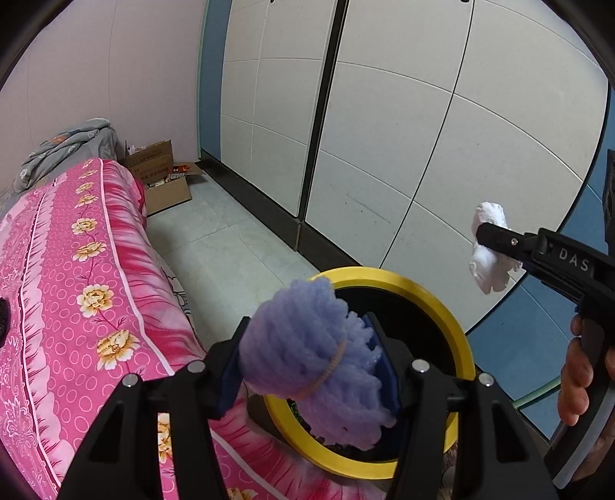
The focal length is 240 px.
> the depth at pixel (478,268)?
13.9 cm
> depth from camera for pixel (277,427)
17.5 cm
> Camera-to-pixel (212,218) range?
121.8 cm
